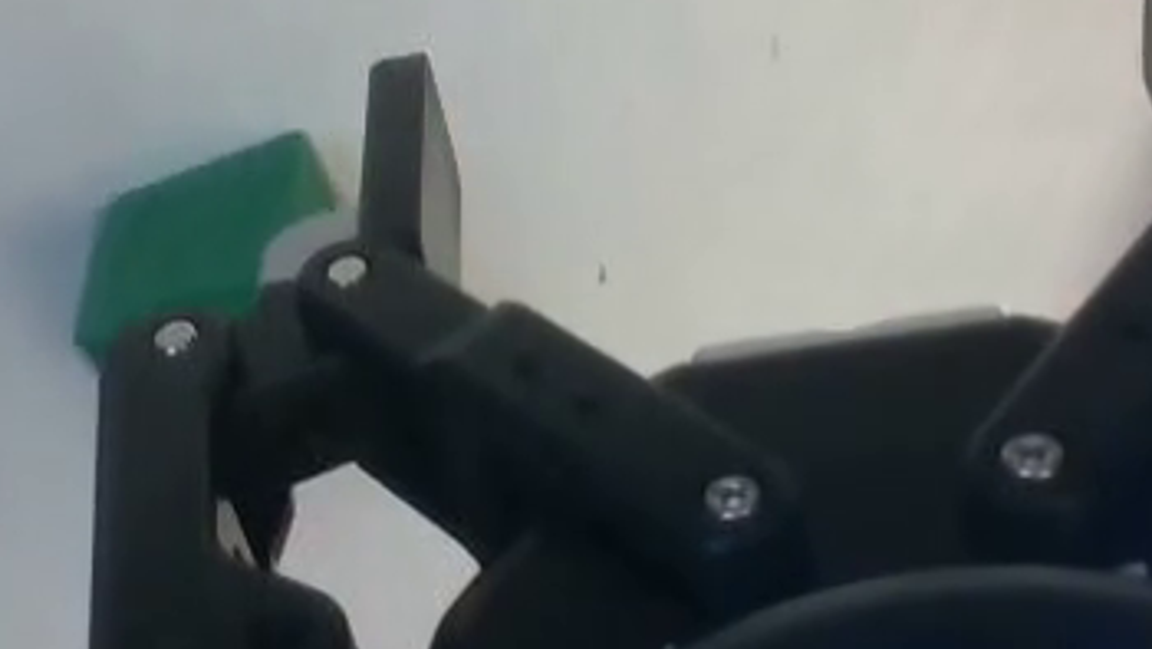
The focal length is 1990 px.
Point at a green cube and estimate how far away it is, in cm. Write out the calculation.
Position in the image: (179, 242)
Endpoints: (83, 289), (333, 198)
Size in pixels = √((333 − 83)² + (289 − 198)²) = 266 px
Physical size ≈ 5.6 cm
Depth = focal length × physical size / size in pixels = 1990 × 5.6 / 266 = 41.9 cm
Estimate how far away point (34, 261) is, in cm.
45.9
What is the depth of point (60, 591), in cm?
52.4
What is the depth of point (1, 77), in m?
0.430
